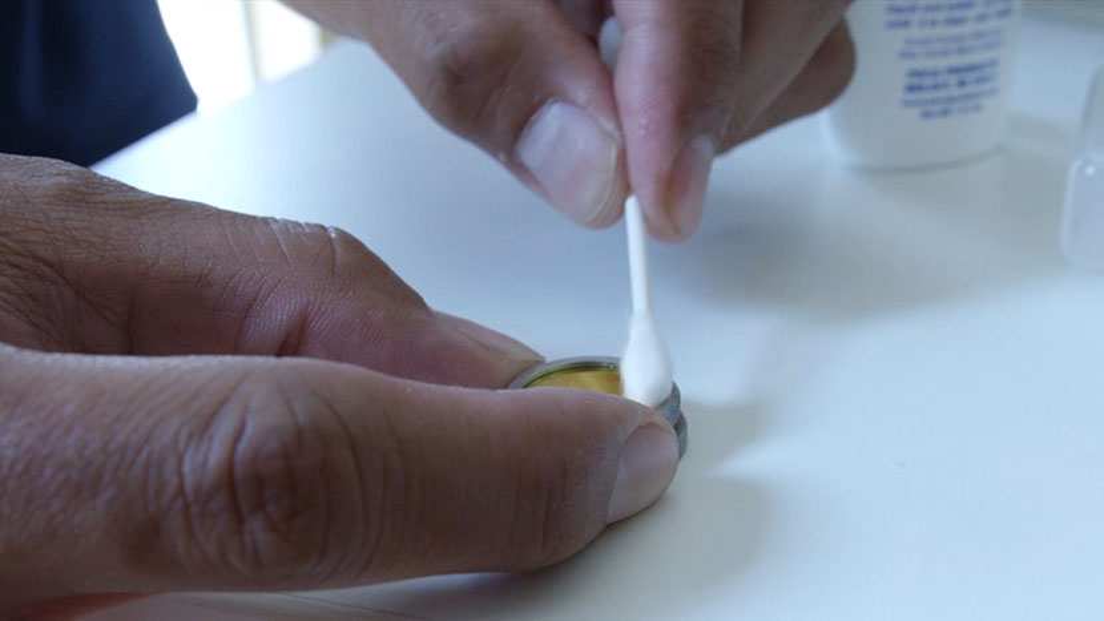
The distance between the lens and the cotton swab stick located at (643, 326) is 24 cm.
The distance between the lens and the small round metal object located at (600, 383) is 24 cm.
The distance between the lens and point (660, 515) is 22 cm.
The distance between the lens and point (612, 442) is 21 cm.
The distance between the lens and point (523, 298) is 27 cm.
